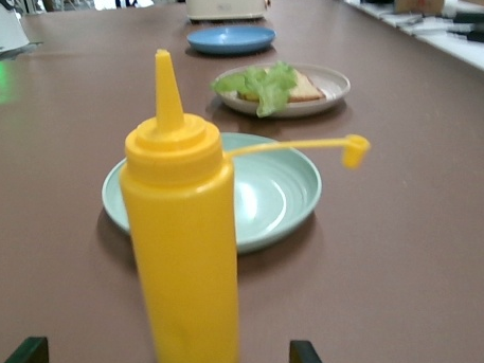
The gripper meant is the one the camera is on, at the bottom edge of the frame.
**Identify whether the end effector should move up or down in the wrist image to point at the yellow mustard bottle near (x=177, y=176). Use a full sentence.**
Going by the hand-eye camera, the hand must shift toward the yellow mustard bottle near (x=177, y=176) up.

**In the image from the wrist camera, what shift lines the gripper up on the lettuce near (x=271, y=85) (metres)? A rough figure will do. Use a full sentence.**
The end effector points straight at the lettuce near (x=271, y=85) after shifting 0.11 m right and 0.16 m up.

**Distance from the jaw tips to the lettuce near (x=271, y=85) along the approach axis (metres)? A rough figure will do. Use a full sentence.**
The fingertips would come level with the lettuce near (x=271, y=85) after a forward move of 0.40 m.

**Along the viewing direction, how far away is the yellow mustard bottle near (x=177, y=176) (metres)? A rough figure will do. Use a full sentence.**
The distance between the lens and the yellow mustard bottle near (x=177, y=176) is 0.15 m.

